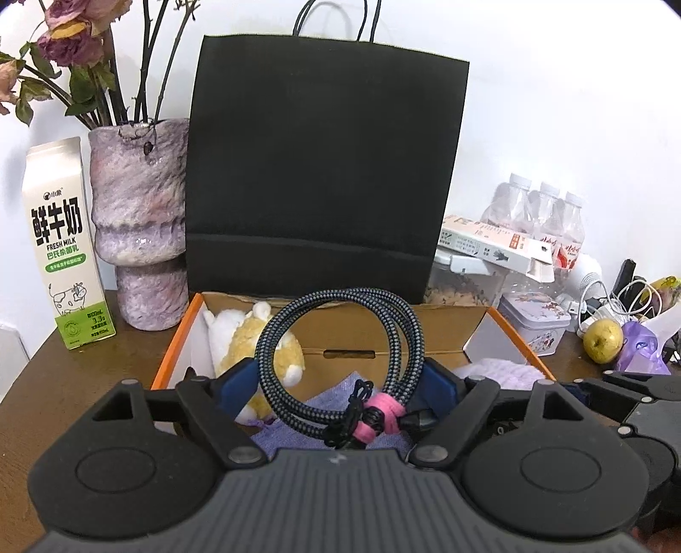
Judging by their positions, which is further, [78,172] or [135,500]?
[78,172]

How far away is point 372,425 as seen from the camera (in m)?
0.120

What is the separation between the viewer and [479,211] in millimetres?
423

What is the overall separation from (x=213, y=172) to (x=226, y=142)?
31 mm

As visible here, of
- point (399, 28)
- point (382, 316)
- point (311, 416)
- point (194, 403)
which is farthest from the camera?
point (399, 28)

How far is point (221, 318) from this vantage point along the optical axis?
28.4cm

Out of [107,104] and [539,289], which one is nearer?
[107,104]

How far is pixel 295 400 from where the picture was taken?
137mm

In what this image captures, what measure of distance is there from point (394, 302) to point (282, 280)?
17.9 cm

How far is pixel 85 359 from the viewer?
268 millimetres

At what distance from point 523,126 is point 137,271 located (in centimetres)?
53.6

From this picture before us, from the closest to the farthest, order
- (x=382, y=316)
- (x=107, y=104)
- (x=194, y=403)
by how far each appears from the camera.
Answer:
1. (x=194, y=403)
2. (x=382, y=316)
3. (x=107, y=104)

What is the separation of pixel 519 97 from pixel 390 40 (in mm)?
200

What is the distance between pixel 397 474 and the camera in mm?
53

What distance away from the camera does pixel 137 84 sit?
0.965ft

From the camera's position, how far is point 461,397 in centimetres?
10.2

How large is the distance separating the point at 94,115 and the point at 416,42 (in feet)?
1.261

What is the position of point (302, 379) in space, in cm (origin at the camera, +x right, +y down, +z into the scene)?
(-3.7, 9.6, 31.0)

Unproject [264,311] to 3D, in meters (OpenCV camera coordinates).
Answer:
(-0.053, 0.019, 0.223)

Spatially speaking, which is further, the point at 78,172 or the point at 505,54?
the point at 505,54

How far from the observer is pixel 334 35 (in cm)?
29.8

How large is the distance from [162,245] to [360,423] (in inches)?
10.59

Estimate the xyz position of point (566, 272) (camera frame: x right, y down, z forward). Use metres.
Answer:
(0.370, -0.019, 0.419)
